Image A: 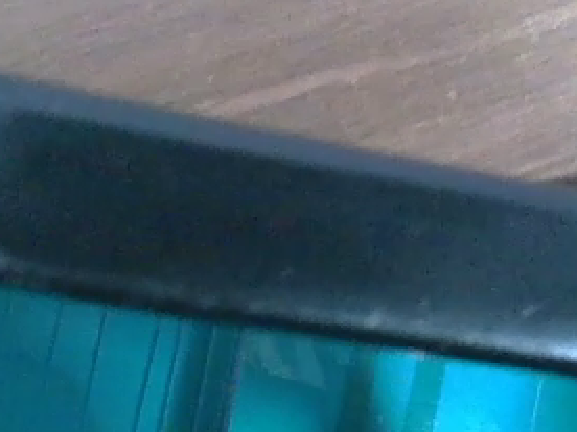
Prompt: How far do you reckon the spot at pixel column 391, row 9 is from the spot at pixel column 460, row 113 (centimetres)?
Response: 1.9 centimetres.

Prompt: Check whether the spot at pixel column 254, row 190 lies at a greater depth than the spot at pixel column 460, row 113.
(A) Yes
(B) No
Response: (B) No

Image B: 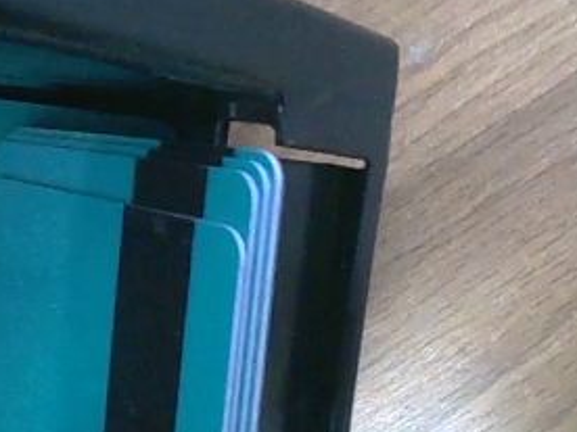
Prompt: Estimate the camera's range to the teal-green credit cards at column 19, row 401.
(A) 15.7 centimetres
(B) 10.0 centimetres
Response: (B) 10.0 centimetres

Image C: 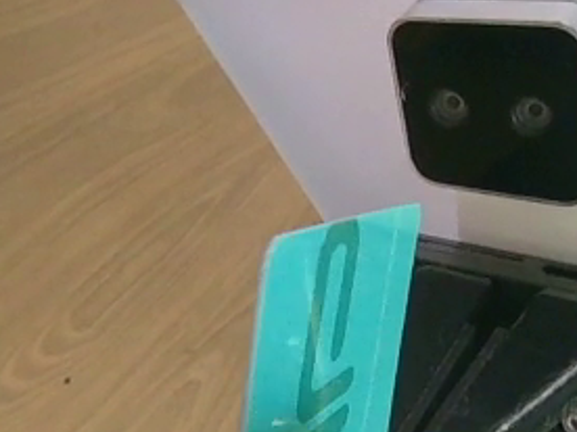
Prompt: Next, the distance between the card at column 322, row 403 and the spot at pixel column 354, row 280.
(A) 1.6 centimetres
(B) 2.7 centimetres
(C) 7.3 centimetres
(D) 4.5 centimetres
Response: (A) 1.6 centimetres

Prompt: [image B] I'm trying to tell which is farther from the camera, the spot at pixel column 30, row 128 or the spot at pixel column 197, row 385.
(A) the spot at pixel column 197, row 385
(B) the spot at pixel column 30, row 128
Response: (B) the spot at pixel column 30, row 128

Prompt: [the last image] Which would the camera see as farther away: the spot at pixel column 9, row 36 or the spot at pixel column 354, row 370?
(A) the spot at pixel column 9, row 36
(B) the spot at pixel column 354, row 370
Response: (A) the spot at pixel column 9, row 36

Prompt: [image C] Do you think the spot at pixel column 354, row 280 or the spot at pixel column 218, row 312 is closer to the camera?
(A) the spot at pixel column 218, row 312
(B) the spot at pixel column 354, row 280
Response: (B) the spot at pixel column 354, row 280

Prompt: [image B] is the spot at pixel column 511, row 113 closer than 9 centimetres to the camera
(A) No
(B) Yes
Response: (A) No

